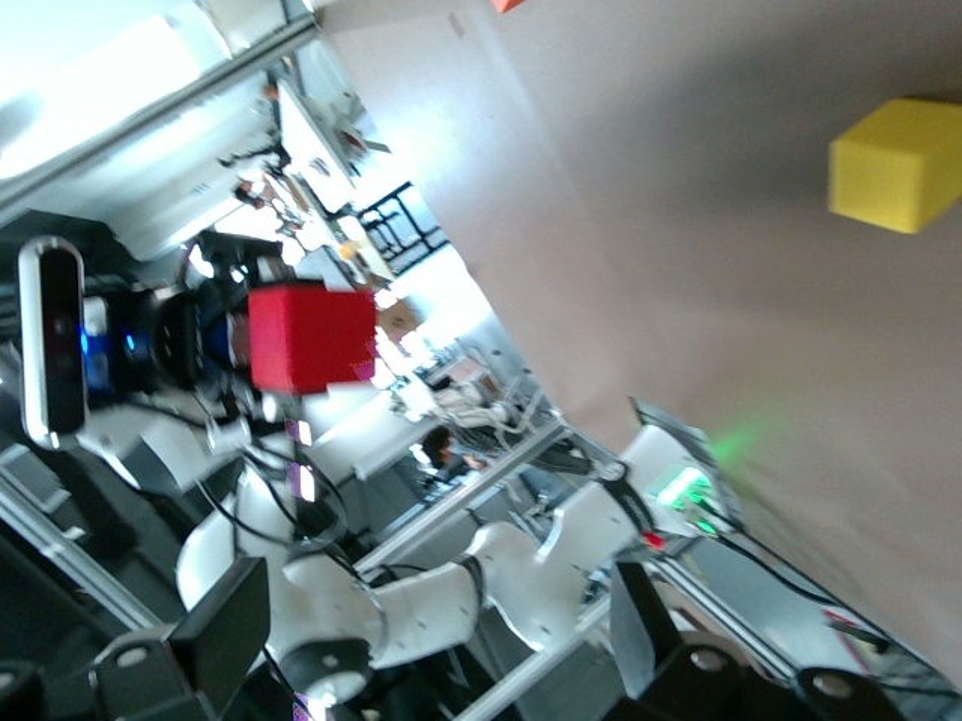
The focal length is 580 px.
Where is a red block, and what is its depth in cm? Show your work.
Position in the image: (311, 331)
Endpoints: (312, 283), (312, 392)
Apparent size = 392 - 283 = 109 px
Actual size ≈ 4.9 cm
Depth = focal length * actual size / apparent size = 580 * 4.9 / 109 = 26.1 cm
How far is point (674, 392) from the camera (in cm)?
84.7
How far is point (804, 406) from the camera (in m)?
0.594
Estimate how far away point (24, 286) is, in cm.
27.6
